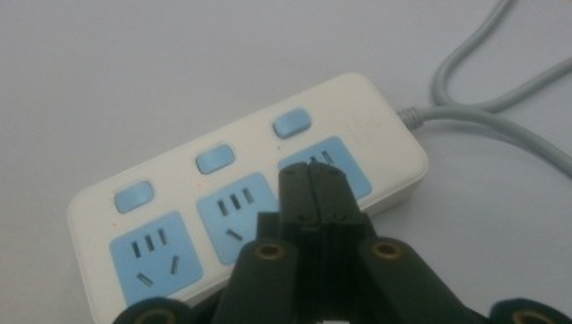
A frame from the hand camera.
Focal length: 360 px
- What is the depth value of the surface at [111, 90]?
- The depth is 23.3 cm.
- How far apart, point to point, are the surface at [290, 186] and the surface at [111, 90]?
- Straight line: 18.2 cm.
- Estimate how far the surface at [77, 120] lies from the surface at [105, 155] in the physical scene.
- About 3.4 cm, straight-line.
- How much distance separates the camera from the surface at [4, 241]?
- Around 19.0 cm.
